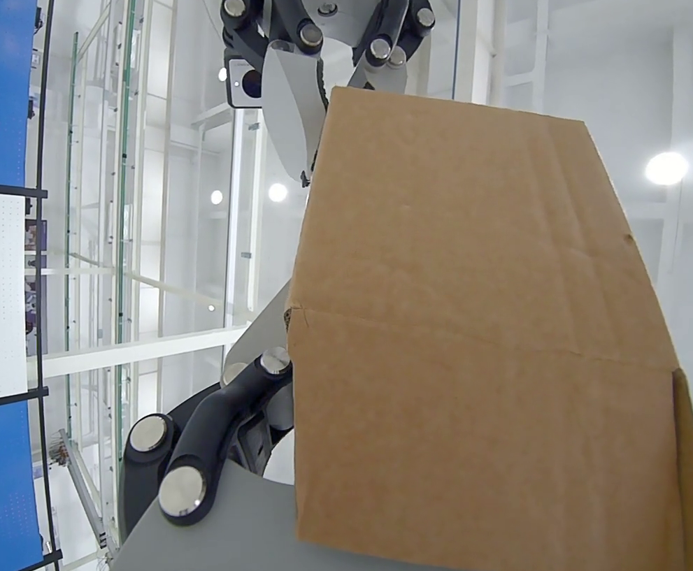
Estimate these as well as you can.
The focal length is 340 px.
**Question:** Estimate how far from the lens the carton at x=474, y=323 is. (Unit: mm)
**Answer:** roughly 65 millimeters

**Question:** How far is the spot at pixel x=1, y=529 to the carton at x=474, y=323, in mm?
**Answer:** roughly 3319 millimeters

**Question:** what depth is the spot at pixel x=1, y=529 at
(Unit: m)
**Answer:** roughly 1.915 meters

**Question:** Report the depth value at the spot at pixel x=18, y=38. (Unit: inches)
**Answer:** roughly 68.8 inches

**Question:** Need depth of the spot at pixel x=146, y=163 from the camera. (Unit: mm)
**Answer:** roughly 4090 millimeters

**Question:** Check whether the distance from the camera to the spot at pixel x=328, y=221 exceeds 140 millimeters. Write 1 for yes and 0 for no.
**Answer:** 0

